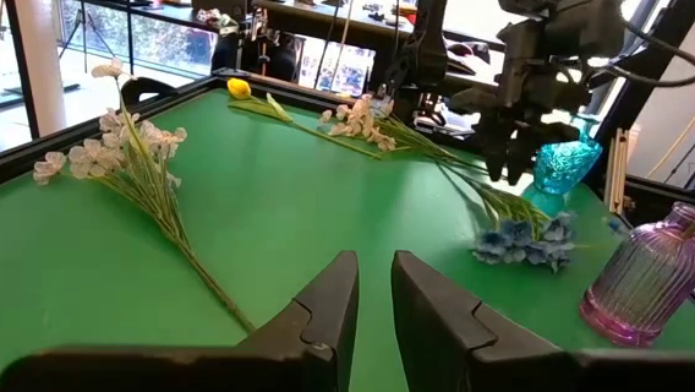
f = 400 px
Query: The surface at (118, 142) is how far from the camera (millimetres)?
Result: 416 mm
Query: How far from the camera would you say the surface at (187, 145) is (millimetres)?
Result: 546 mm
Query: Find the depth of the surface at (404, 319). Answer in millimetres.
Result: 89 mm
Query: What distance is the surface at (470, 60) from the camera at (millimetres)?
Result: 1436 mm
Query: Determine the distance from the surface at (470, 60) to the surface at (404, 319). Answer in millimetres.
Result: 1504 mm
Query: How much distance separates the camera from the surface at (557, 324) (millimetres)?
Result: 390 mm
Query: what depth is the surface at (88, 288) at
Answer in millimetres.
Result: 299 mm
